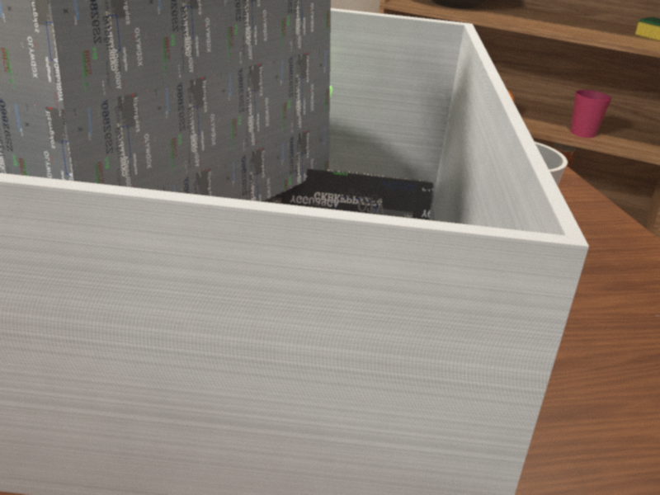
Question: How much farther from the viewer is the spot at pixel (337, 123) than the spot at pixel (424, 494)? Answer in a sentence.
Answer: The range offset of the spot at pixel (337, 123) beyond the spot at pixel (424, 494) is 32.5 centimeters.

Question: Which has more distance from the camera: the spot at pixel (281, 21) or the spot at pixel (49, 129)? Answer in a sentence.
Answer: In this photo, of the spot at pixel (49, 129) and the spot at pixel (281, 21), the more distant one is the spot at pixel (281, 21).

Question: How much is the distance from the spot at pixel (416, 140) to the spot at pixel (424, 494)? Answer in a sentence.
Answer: Between the spot at pixel (416, 140) and the spot at pixel (424, 494), the distance is 39.4 centimeters.

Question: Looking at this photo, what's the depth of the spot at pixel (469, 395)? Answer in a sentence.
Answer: The camera is separated from the spot at pixel (469, 395) by 32.7 centimeters.

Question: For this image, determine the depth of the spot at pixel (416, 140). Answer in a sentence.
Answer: In camera coordinates, the spot at pixel (416, 140) has a depth of 68.6 centimeters.

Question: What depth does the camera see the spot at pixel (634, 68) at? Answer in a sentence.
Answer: The spot at pixel (634, 68) lies at roughly 165.9 centimeters from the camera.

